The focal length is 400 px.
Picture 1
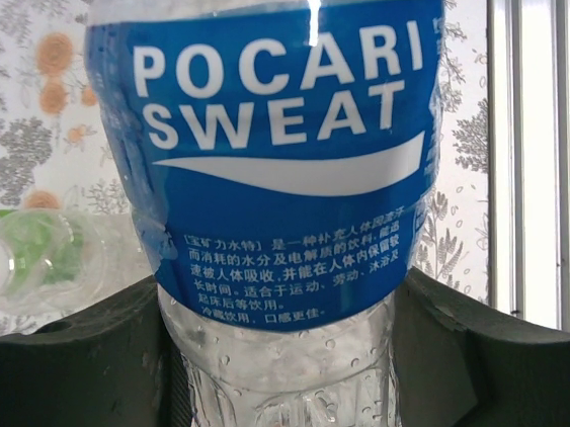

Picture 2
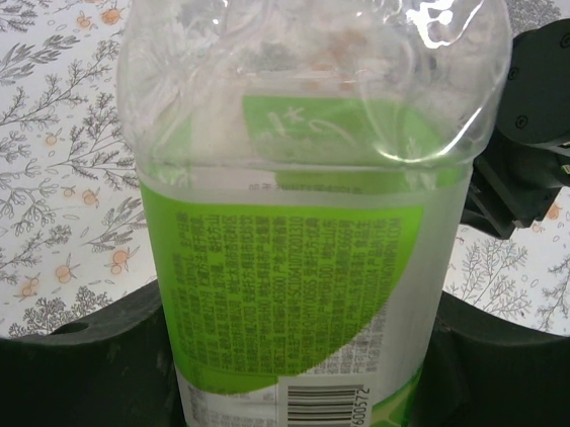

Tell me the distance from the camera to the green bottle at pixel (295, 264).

57 mm

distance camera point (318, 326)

62 mm

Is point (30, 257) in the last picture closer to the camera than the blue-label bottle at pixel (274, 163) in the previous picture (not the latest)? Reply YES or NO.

NO

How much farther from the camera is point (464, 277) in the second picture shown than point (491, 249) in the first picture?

99 mm

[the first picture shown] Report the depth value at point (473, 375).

65 mm

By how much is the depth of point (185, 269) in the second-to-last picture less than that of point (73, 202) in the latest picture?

287 mm

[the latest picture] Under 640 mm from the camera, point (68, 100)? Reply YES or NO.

YES

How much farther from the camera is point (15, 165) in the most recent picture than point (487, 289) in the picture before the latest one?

74 mm

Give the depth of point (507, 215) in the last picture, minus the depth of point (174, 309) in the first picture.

219 mm

